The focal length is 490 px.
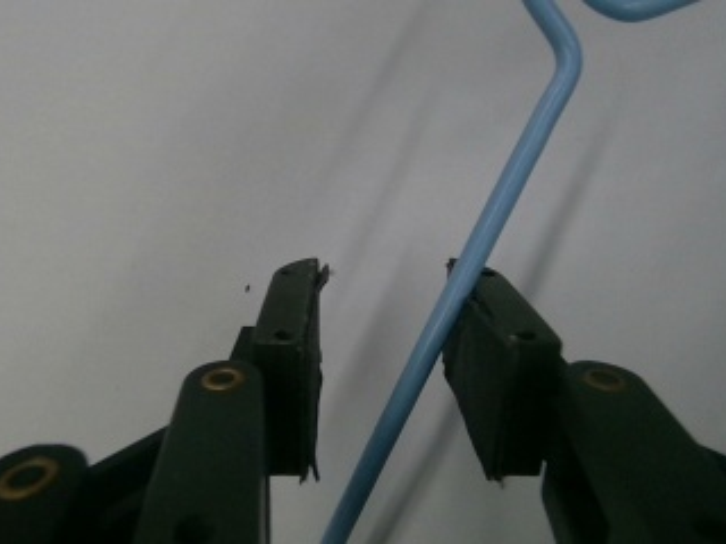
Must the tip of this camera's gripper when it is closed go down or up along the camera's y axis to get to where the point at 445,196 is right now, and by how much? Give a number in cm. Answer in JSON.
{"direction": "up", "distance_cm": 3.0}

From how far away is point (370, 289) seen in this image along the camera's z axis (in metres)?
0.14

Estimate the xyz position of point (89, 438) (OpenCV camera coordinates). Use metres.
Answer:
(-0.081, 0.049, 0.140)

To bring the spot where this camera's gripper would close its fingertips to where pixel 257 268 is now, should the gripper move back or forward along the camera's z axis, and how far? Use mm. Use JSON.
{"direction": "forward", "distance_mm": 34}

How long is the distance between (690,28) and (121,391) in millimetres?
198

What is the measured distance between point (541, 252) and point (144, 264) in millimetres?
120

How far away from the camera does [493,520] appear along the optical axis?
0.12 m

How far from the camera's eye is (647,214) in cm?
13.3

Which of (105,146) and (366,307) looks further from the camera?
(105,146)

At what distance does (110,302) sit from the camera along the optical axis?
0.501 ft

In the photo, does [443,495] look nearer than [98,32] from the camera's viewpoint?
Yes

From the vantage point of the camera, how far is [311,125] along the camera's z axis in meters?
0.16

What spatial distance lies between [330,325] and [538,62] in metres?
0.10

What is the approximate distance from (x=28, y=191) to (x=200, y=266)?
0.265ft

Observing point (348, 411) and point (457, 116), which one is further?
point (457, 116)

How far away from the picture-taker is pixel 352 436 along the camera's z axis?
0.13m

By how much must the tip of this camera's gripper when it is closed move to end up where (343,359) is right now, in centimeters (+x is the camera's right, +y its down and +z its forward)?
(-0.8, 1.6, 2.1)

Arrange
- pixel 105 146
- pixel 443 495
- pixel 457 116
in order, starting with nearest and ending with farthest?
pixel 443 495 < pixel 457 116 < pixel 105 146

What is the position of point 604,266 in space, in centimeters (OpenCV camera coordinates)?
(6.2, -0.1, 13.1)

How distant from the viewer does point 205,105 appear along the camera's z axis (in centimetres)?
17.1

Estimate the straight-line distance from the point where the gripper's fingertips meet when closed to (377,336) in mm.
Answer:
23

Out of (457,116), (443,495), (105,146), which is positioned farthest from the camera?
(105,146)

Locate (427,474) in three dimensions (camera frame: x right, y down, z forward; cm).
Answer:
(1.6, 5.0, 12.2)

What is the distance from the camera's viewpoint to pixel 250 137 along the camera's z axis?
163 millimetres

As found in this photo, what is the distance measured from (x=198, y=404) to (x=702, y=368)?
0.12m

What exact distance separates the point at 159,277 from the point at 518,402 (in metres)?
0.12

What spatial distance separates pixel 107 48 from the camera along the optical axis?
18.8 cm
